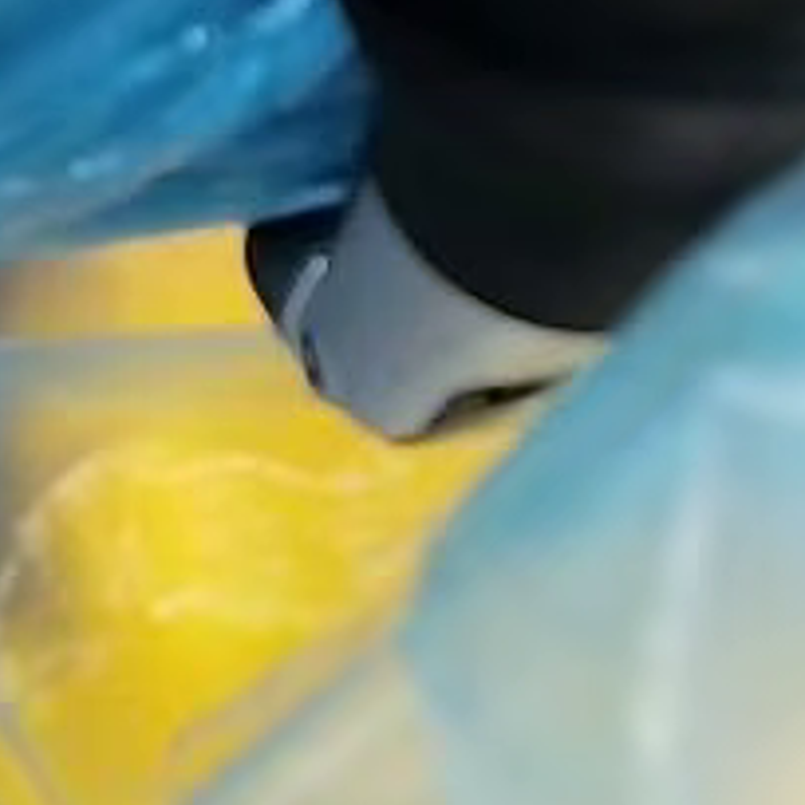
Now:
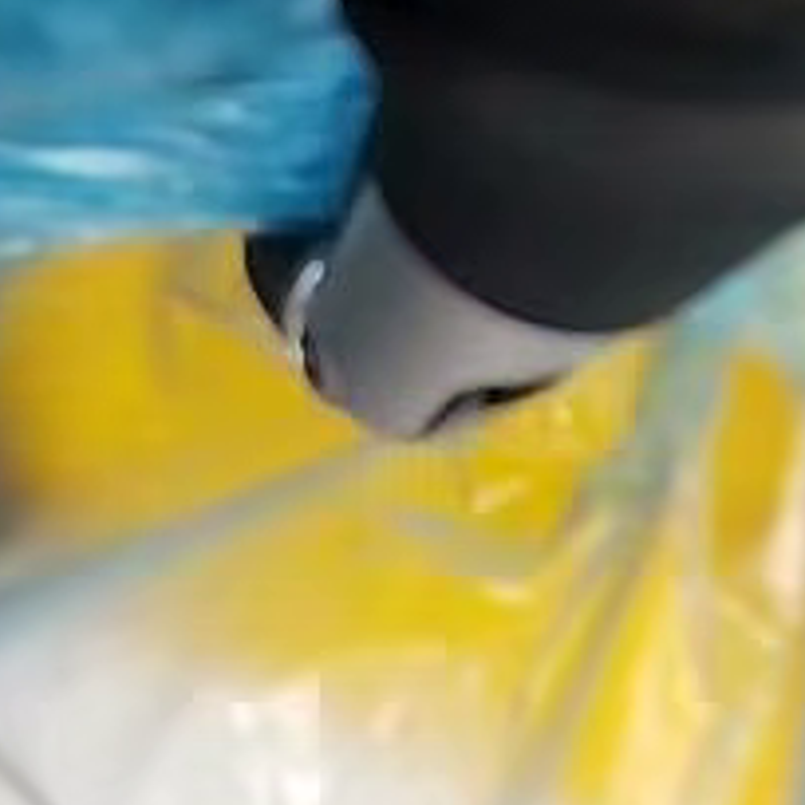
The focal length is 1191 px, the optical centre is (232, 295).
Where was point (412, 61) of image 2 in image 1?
on the gripper
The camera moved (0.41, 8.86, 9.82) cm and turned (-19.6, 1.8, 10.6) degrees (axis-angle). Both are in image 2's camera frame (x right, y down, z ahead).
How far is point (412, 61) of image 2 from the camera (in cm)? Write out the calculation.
In image 1: it moves with the camera, so can't triangulate
Depth: about 9.0 cm
